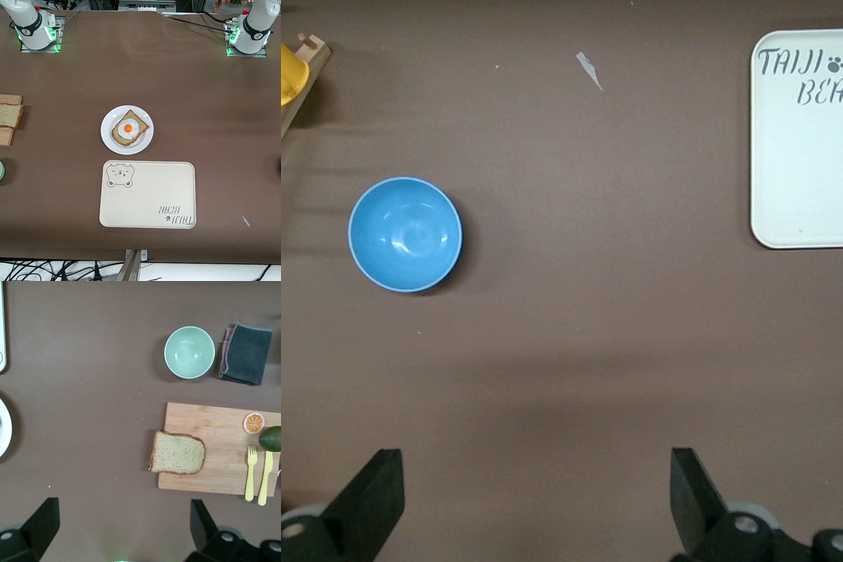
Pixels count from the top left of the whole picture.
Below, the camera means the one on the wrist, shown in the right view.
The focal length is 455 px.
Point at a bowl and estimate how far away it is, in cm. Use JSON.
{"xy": [405, 234], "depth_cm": 56.8}
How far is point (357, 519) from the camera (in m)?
0.117
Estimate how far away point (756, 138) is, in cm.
56.4
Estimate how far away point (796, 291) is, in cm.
57.5
